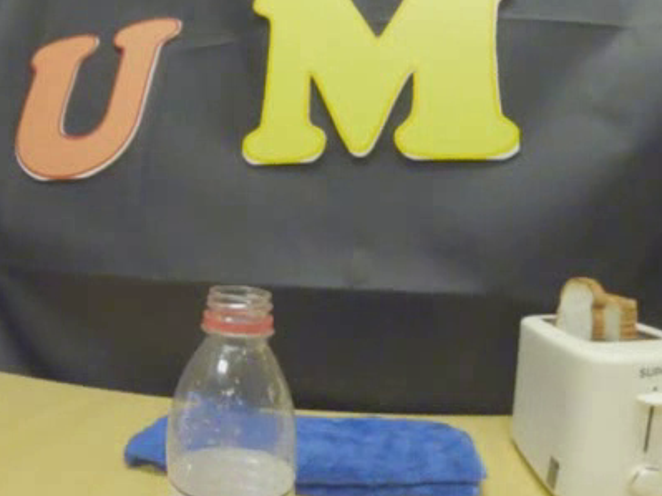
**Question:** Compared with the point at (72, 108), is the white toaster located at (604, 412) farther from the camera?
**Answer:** No.

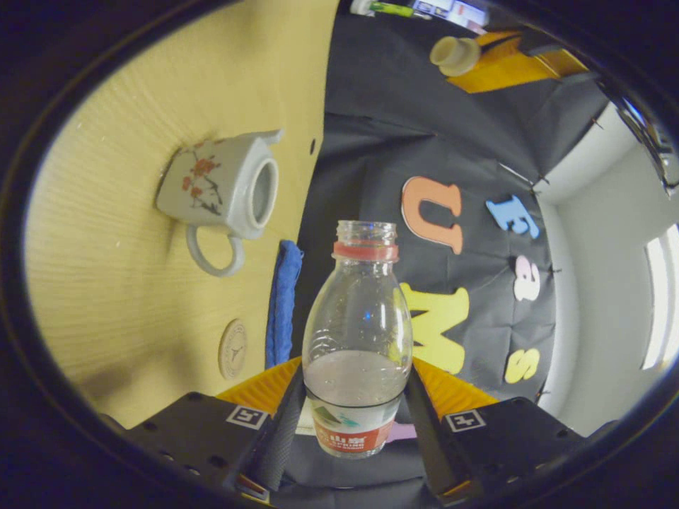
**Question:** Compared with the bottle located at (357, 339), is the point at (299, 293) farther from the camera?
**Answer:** Yes.

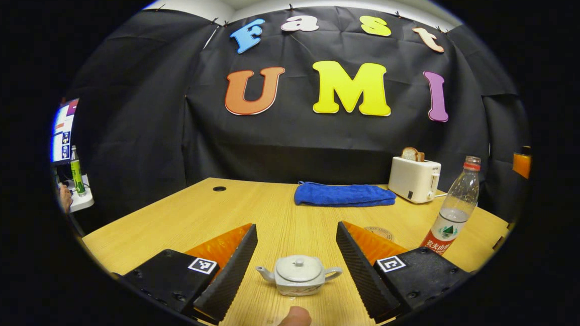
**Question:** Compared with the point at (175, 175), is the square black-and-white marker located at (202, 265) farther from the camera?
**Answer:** No.

